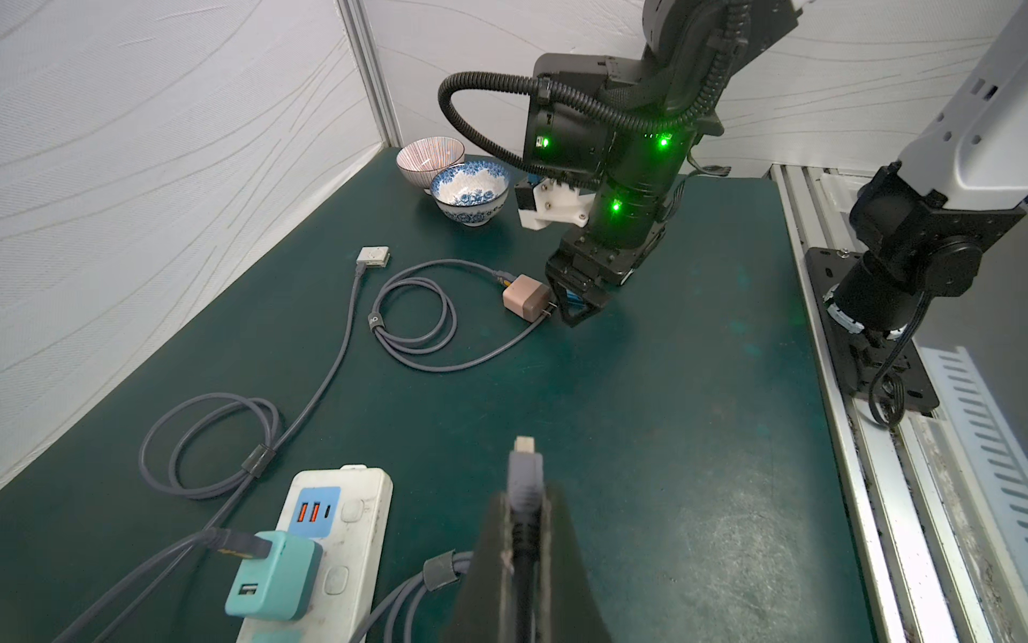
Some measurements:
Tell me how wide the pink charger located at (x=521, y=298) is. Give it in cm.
approximately 5.0 centimetres

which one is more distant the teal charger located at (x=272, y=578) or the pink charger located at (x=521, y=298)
the pink charger

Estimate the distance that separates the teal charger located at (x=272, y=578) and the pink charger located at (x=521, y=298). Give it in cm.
approximately 30.1 centimetres

